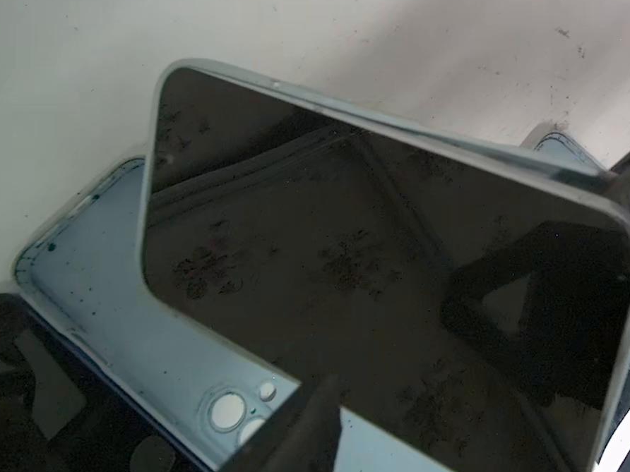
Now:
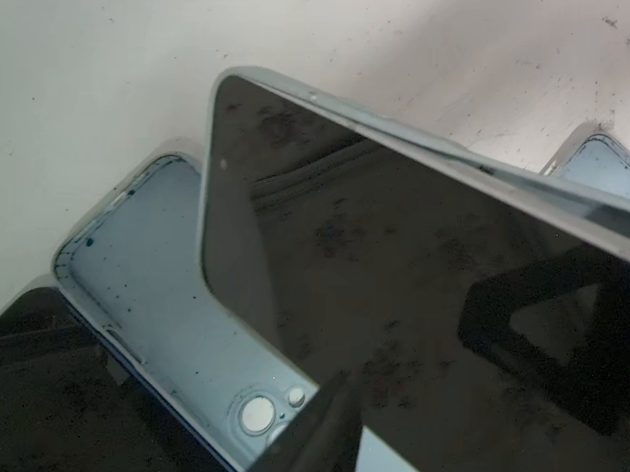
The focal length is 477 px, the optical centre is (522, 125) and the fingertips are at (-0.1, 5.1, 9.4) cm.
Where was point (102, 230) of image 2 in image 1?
[65, 234]
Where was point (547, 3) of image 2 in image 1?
[505, 14]
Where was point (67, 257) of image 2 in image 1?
[27, 263]
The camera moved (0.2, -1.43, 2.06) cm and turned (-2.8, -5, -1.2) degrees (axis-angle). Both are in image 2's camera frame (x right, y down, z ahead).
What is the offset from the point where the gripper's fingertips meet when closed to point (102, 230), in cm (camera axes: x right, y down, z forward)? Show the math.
Match in image 1: (65, 234)
Lens distortion: small
Corrected for the turn = (65, 234) rotated by (2.8, 5, 1.2) degrees = (141, 194)
Disparity in x = 141 - 102 = 39 px
Pixels from centre = 141 - 522 = -381 px
Depth = (focal length * move right - pixels from centre * move ahead) / disparity = (477 * 0.2 - (-381) * 2.06) / 39 = (95.4 - (-784.86)) / 39 = 880.26 / 39 = 22.6 cm
Right of the camera: about -20.0 cm
Down from the camera: about 4.7 cm
From the fingertips = (right, down, depth) - fingertips = (-20.0, 4.7, 22.6) - (-0.1, 5.1, 9.4) = (-19.9, -0.4, 13.2) cm
Between the fingers? no
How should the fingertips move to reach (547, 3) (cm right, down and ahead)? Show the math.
Match in image 1: (505, 14)
Lens distortion: small
Corrected for the turn = (505, 14) rotated by (2.8, 5, 1.2) degrees = (549, -11)
Disparity in y = -11 - 3 = -14 px
Pixels from centre = -11 - 125 = -136 px
Depth = (focal length * move down - pixels from centre * move ahead) / disparity = (477 * (-1.43) - (-136) * 2.06) / (-14) = (-682.11 - (-280.16)) / (-14) = -401.95 / (-14) = 28.7 cm
Right of the camera: about 1.5 cm
Down from the camera: about -6.9 cm
From the fingertips = (right, down, depth) - fingertips = (1.5, -6.9, 28.7) - (-0.1, 5.1, 9.4) = (1.6, -12.0, 19.3) cm
Between the fingers? no
